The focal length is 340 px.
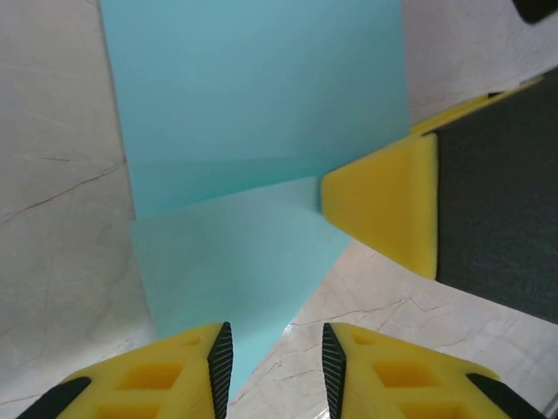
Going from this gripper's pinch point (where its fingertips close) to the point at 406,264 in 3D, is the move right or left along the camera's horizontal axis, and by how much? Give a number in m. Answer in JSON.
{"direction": "right", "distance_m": 0.033}

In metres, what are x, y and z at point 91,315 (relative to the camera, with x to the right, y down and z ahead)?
(-0.058, 0.033, 0.108)

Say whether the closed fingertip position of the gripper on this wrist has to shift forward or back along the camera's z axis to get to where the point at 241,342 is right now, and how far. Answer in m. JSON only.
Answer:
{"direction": "forward", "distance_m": 0.041}

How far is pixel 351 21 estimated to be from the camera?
0.501 ft

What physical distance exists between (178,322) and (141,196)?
0.05 metres

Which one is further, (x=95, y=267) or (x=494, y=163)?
(x=95, y=267)

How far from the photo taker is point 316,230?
149 mm

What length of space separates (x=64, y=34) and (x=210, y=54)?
0.04 meters

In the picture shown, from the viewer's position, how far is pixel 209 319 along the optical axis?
0.13m

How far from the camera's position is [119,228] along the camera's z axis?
111 millimetres

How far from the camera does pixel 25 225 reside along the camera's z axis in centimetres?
9.8

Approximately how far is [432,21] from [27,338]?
0.737 ft

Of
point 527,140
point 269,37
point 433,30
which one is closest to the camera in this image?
point 527,140

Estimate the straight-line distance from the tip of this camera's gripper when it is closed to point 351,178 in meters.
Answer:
0.05

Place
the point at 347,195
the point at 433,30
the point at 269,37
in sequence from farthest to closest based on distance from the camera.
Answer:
the point at 433,30, the point at 269,37, the point at 347,195

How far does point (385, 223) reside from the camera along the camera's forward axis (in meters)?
0.09

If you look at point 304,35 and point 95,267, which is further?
point 304,35

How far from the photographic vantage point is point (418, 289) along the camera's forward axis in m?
0.19

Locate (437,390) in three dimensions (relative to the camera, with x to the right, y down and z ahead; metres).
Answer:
(0.028, 0.031, 0.058)

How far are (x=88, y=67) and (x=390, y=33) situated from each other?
0.444 feet

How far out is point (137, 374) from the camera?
68 millimetres

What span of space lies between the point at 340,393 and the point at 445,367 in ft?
0.08

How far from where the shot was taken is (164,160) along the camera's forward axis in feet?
0.38

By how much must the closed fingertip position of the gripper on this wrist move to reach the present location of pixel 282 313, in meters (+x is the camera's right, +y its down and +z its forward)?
(0.003, 0.008, 0.050)

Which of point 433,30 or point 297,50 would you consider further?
point 433,30

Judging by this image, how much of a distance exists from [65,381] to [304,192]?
0.342ft

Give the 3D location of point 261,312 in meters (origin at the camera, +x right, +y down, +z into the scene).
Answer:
(-0.005, 0.041, 0.138)
